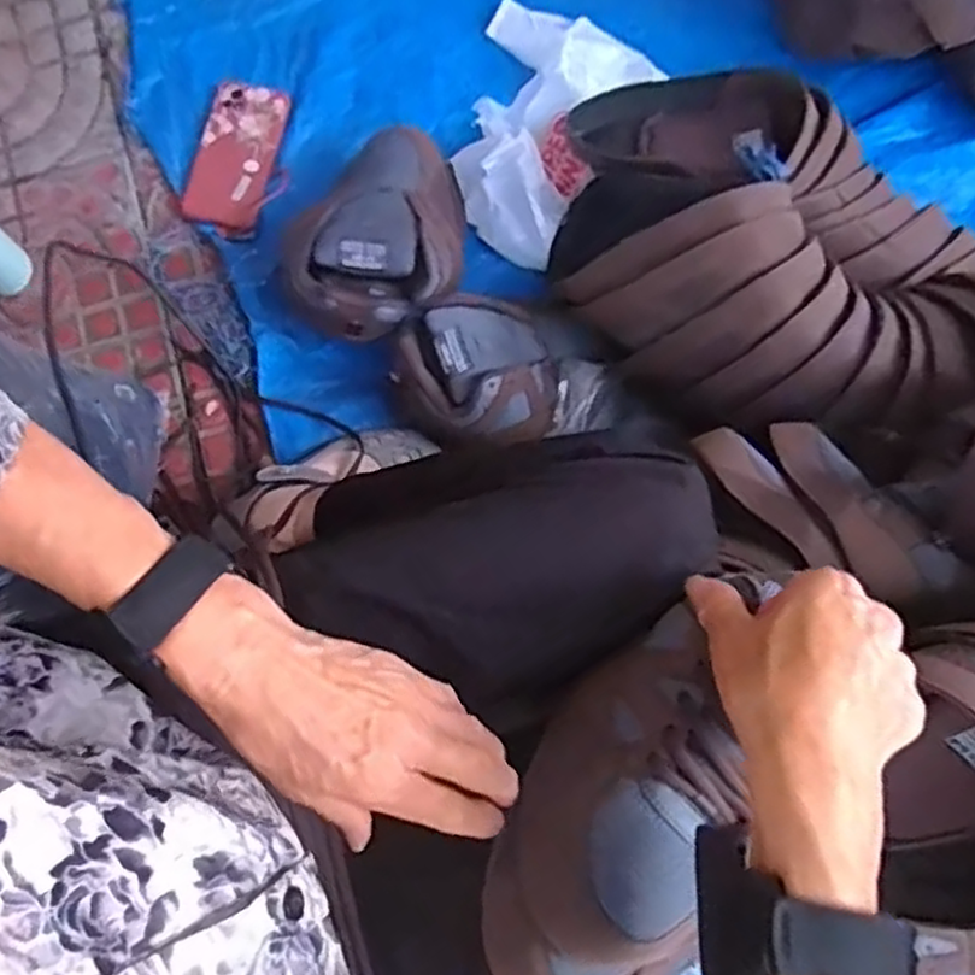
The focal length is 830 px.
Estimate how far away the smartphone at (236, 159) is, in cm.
86.5
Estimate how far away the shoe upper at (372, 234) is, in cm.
78.4
